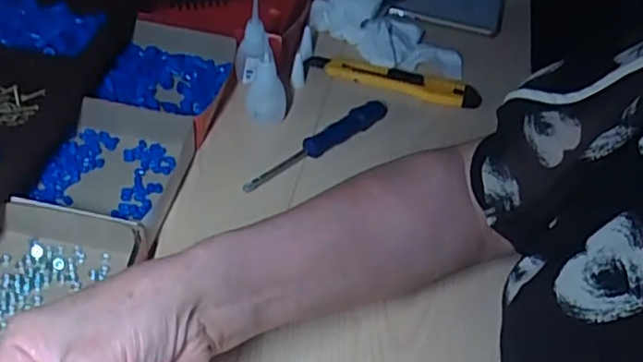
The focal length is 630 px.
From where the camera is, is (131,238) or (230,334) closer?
(230,334)

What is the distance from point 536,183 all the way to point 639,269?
101 millimetres

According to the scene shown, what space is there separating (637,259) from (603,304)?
0.087 ft

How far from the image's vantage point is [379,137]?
1.913ft

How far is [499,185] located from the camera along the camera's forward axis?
0.38 metres

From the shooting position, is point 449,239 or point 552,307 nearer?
point 552,307

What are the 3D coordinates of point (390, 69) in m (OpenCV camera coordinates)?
(0.069, -0.111, 0.629)

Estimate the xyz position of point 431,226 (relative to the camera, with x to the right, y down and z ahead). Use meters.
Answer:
(0.071, 0.029, 0.402)

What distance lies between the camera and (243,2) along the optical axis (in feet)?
2.25

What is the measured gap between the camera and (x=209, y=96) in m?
0.57

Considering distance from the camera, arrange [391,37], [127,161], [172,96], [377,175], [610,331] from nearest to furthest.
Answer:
[610,331]
[377,175]
[127,161]
[172,96]
[391,37]

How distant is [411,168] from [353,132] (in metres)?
0.15

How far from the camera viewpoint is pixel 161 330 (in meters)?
0.29

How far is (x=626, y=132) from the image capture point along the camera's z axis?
11.89 inches

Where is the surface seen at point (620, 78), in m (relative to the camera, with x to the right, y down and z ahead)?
(0.160, -0.055, 0.338)

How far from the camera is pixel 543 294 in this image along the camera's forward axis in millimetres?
329

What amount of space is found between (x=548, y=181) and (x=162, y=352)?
0.23 meters

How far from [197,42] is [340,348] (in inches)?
12.68

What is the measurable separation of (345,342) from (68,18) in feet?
1.25

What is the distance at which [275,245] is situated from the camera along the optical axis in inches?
13.41

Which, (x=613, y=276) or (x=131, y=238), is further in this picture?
(x=131, y=238)

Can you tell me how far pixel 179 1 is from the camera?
0.65 metres

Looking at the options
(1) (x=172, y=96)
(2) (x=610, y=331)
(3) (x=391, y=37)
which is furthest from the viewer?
(3) (x=391, y=37)
